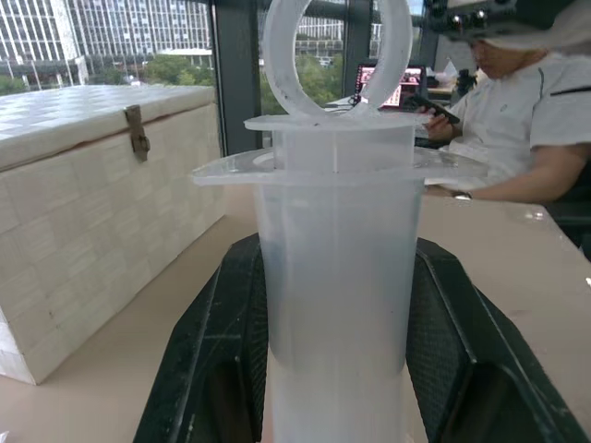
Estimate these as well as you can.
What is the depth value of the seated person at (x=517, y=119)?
35.6 in
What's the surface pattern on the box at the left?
It has a woven, checkered pattern of pale squares.
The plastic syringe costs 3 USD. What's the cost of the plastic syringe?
The plastic syringe costs 3 USD.
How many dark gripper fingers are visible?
Two fingers
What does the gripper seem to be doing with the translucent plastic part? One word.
Grasping
